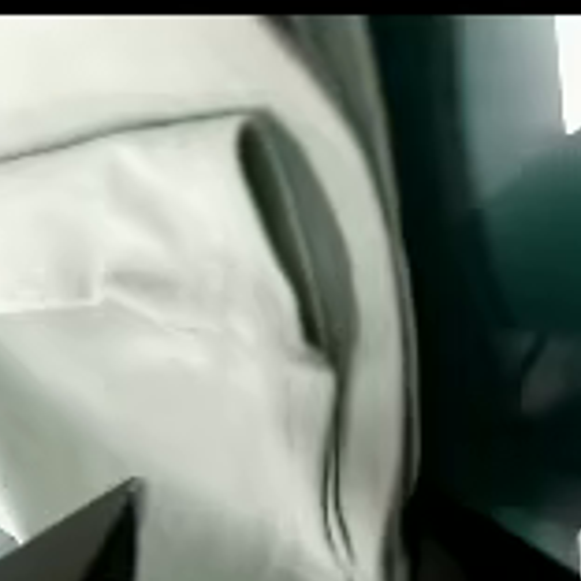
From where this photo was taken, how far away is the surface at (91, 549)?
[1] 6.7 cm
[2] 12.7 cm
[2] 12.7 cm
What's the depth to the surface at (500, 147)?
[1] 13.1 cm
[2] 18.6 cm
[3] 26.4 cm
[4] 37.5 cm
[1] 13.1 cm
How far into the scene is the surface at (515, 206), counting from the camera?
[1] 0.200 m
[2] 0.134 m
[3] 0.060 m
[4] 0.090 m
[2] 0.134 m
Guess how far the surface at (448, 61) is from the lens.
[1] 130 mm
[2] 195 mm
[1] 130 mm
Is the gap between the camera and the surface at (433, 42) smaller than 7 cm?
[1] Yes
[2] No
[2] No
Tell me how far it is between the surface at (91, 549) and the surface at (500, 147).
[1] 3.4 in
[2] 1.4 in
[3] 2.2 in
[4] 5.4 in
[1] 3.4 in
